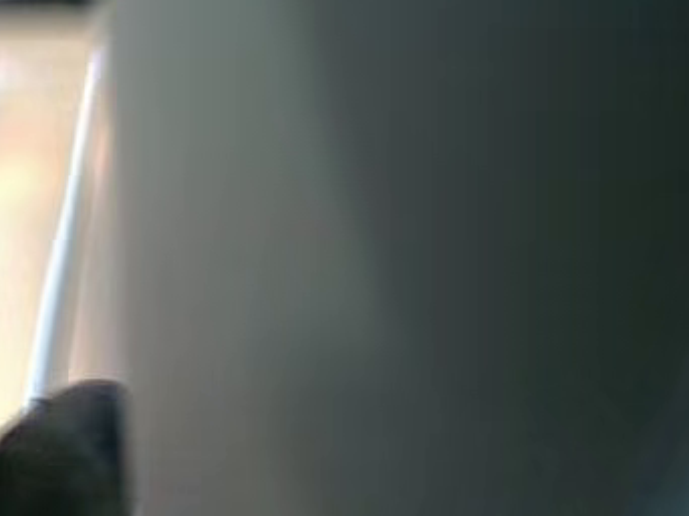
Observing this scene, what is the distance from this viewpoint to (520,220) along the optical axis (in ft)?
0.250

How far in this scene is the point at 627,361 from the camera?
0.071 metres

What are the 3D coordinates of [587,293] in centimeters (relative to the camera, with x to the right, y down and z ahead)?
(2.0, 0.3, 7.2)

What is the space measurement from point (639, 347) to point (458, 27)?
34mm

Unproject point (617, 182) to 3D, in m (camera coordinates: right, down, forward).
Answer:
(0.022, -0.006, 0.069)

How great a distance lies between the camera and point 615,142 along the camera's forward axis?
0.226 feet

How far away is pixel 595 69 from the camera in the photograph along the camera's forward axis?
0.069 meters

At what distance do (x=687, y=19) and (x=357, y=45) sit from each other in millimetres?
40

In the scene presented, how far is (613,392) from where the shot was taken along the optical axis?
71 millimetres

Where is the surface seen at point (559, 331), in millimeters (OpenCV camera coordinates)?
(19, 7, 74)

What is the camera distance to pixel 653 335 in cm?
6.9

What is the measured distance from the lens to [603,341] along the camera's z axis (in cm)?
7.2

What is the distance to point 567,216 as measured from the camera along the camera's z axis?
0.072 meters

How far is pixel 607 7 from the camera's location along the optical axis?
0.068 m
